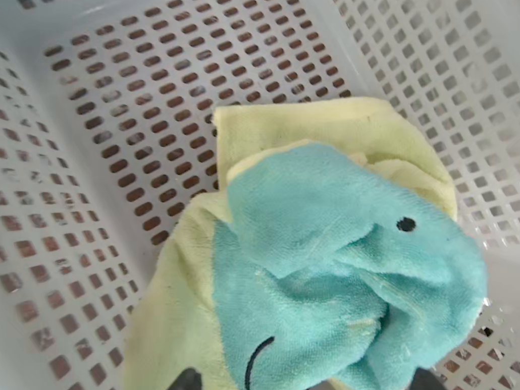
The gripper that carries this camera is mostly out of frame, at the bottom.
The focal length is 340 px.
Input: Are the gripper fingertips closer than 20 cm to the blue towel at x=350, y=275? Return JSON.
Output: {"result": true}
